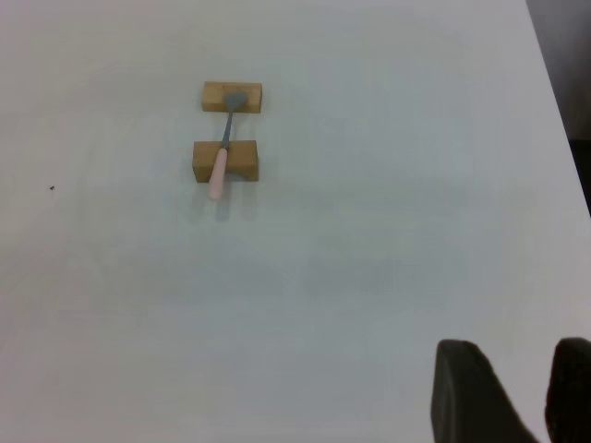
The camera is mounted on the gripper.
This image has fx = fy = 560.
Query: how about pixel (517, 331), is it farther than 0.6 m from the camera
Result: No
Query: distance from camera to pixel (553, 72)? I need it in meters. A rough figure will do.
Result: About 1.18 m
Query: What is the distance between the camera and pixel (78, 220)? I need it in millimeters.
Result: About 527 mm
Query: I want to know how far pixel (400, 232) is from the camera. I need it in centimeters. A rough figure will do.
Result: About 52 cm
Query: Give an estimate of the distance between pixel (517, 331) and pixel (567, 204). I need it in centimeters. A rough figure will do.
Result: About 15 cm
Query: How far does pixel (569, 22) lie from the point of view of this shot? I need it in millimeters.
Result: About 1073 mm
